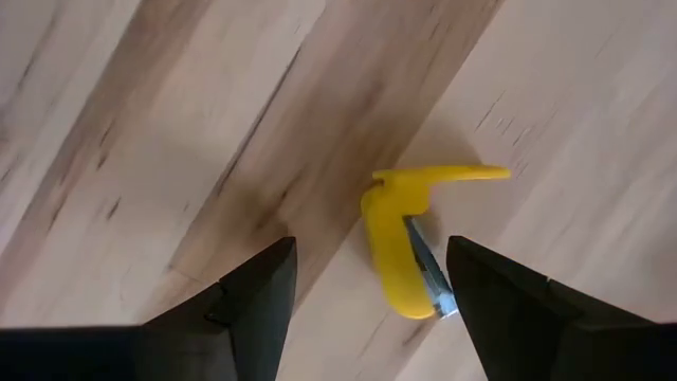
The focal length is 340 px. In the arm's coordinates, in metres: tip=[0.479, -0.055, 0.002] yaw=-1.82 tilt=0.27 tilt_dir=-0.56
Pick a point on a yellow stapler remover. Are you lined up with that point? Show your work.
Yellow stapler remover: pixel (419, 294)
Going straight down, the gripper lands at: (378, 248)
Error right in the picture ≈ 0.011 m
Error up in the picture ≈ -0.012 m
Picture right, in the arm's axes = (cos(yaw), sin(yaw)) = (cos(-1.82), sin(-1.82)) = (-0.247, -0.969)
Picture up, in the arm's axes = (-sin(yaw), cos(yaw)) = (0.969, -0.247)
Move = error right × picture right + error up × picture up = 0.011 × (-0.247, -0.969) + (-0.012) × (0.969, -0.247) = (-0.014, -0.008) m
Goal = tip + move = (0.479, -0.055) + (-0.014, -0.008) = (0.465, -0.063) m
Length of the move = √((-0.014)² + (-0.008)²) = 0.016 m
Lined up (within 0.02 m)? 0.016 < 0.02, so yes
